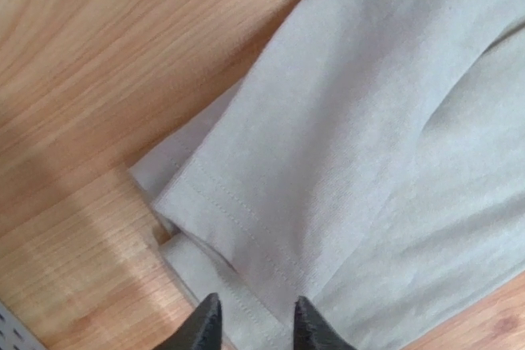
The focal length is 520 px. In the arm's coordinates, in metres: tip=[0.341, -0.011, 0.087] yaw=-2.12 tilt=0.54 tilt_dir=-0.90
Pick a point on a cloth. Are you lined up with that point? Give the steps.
Cloth: pixel (480, 93)
Where the gripper would land: (227, 238)
Error right in the image ~ 0.115 m
Error up in the image ~ 0.053 m
Image right, in the arm's axes = (cos(yaw), sin(yaw)) = (cos(-2.12), sin(-2.12)) = (-0.522, -0.853)
Image up, in the arm's axes = (-sin(yaw), cos(yaw)) = (0.853, -0.522)
Move = error right * image right + error up * image up = 0.115 * (-0.522, -0.853) + 0.053 * (0.853, -0.522) = (-0.015, -0.126) m
Goal = tip + move = (0.341, -0.011) + (-0.015, -0.126) = (0.326, -0.137) m
Distance to move = sqrt((-0.015)**2 + (-0.126)**2) = 0.127 m
Lined up (within 0.02 m)? 0.127 >= 0.02, so no
